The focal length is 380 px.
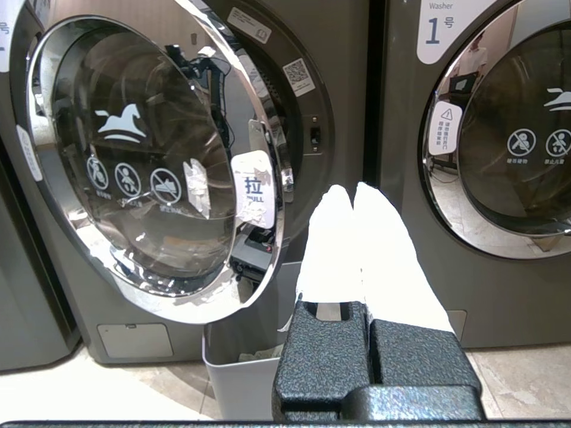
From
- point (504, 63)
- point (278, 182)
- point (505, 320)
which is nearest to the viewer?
point (278, 182)

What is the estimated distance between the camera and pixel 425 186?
2.444 ft

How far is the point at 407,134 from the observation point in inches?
27.93

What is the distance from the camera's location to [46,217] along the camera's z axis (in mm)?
809

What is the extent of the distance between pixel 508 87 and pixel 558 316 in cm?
59.9

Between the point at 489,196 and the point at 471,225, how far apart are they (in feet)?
0.23

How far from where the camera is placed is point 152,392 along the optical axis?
929mm

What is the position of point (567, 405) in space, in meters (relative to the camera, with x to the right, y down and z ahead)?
(0.630, 0.429, 0.797)

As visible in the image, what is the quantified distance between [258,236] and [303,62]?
1.187ft

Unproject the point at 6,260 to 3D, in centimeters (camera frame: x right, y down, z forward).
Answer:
(-59.1, 9.8, 86.9)

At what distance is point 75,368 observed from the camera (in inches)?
39.97

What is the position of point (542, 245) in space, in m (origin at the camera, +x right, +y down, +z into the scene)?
(0.551, 0.068, 0.776)

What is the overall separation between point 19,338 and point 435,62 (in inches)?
42.83

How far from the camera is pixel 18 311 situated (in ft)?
3.02

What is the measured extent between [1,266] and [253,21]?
732mm

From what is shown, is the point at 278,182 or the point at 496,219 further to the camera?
the point at 496,219

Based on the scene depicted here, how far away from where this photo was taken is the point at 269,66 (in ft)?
2.34

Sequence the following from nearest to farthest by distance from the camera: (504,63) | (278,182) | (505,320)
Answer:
(278,182) < (504,63) < (505,320)

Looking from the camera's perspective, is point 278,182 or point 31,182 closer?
point 278,182

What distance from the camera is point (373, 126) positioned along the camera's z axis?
75.7 cm

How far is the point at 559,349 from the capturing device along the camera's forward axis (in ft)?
3.05

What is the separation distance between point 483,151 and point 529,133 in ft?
0.30
